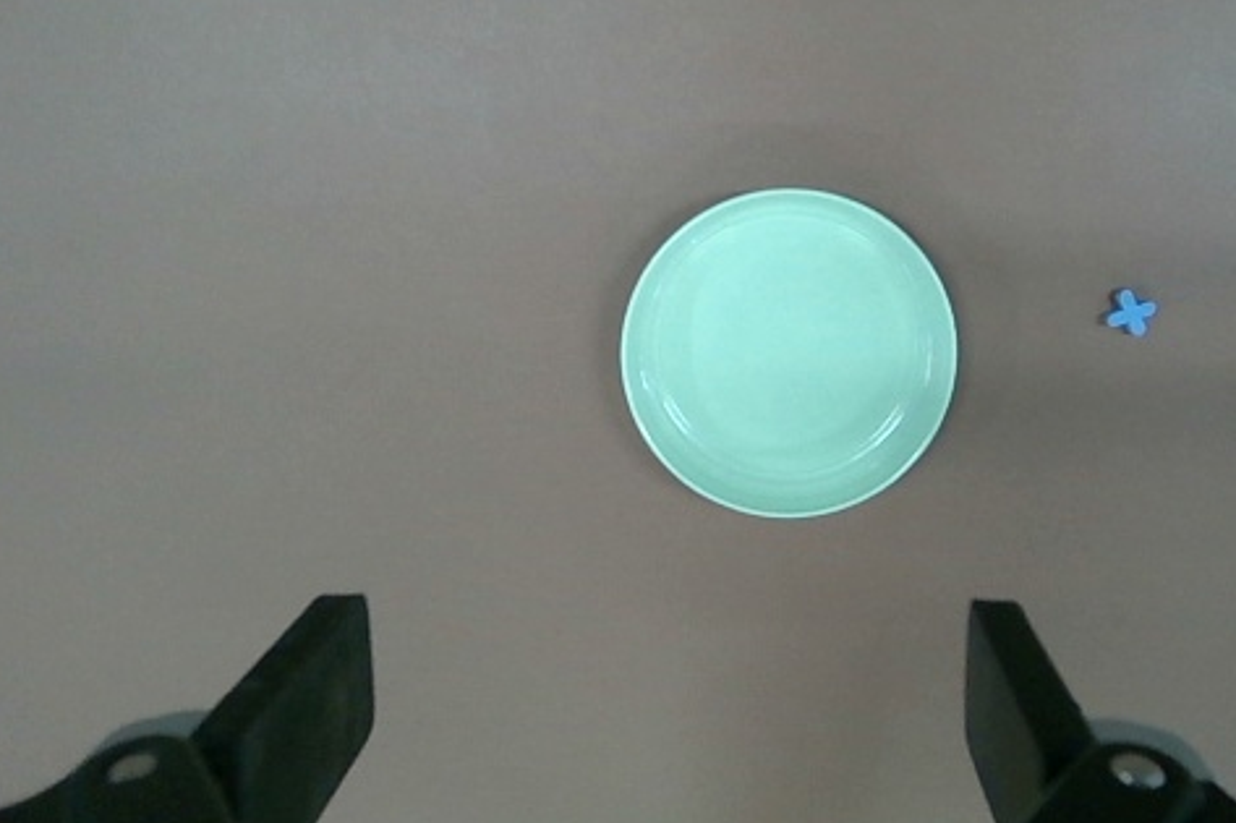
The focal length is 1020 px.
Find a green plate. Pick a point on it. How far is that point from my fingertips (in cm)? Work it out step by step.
Where the fingertips would meet: at (668, 658), depth ~ 16.4 cm
Green plate: at (790, 327), depth ~ 62.2 cm
Forward = object depth - fingertip depth = 62.2 - 16.4 = 45.8 cm
Right of the fingertips ~ 4.6 cm
Down from the fingertips ~ -3.0 cm
Straight-line distance = sqrt(forward**2 + right**2 + down**2) = sqrt(45.8**2 + 4.6**2 + (-3.0)**2) = 46.1 cm
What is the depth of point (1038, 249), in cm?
62.0
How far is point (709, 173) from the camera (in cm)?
61.6
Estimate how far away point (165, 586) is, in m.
0.65
